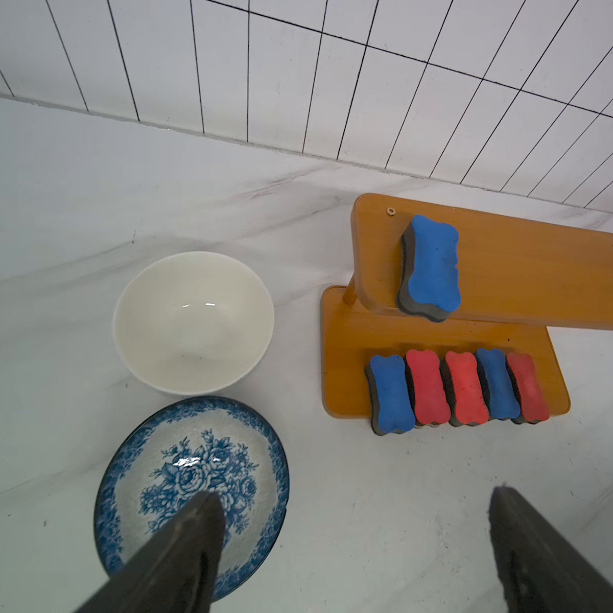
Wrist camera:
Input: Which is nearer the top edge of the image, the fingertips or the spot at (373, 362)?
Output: the spot at (373, 362)
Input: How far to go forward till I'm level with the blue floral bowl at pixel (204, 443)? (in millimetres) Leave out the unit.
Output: 137
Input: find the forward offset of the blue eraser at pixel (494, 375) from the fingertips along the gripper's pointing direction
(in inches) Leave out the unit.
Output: 9.0
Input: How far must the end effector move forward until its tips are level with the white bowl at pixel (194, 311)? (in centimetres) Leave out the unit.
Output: 22.9
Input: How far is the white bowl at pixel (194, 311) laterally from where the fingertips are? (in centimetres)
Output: left by 14.4
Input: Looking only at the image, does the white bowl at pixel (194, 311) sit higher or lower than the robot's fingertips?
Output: higher
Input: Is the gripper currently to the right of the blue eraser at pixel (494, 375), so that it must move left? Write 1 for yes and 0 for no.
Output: 0
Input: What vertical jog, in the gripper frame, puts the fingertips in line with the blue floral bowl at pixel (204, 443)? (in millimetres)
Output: down by 127
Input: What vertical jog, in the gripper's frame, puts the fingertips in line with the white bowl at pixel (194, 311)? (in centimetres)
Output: down by 6.3
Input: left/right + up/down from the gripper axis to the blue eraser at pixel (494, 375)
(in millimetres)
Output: right by 154, down by 132
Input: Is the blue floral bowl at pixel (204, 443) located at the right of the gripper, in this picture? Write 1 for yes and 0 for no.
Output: 0
